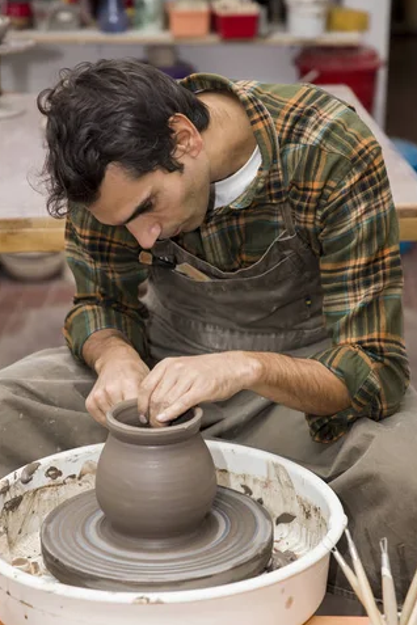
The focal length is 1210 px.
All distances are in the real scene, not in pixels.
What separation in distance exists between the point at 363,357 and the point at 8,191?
137cm

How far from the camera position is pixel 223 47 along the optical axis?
678 cm

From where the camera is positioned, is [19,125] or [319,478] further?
[19,125]

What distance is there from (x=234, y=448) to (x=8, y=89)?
4815 mm

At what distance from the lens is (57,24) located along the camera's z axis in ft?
20.6

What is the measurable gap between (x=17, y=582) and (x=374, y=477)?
693mm

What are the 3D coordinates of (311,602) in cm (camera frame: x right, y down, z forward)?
(17, 48, 200)

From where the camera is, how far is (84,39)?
20.3 ft

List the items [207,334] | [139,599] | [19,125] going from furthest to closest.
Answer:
[19,125]
[207,334]
[139,599]

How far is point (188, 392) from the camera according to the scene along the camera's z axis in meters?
2.10

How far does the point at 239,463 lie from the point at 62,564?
0.52 m

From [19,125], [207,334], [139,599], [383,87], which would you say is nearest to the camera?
[139,599]

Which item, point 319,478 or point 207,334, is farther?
point 207,334

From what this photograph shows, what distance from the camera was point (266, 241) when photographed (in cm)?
251

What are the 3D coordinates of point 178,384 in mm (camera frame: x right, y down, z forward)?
(-51, 126, 2100)

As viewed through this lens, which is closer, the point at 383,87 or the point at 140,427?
the point at 140,427

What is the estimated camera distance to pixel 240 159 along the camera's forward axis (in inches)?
96.5

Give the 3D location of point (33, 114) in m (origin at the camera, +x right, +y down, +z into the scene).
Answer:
(-0.63, -0.71, 4.33)

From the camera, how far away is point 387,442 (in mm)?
2255

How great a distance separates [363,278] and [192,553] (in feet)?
2.15

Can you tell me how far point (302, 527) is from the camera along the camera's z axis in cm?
233

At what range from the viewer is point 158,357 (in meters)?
2.77

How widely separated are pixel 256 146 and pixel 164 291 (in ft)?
1.41
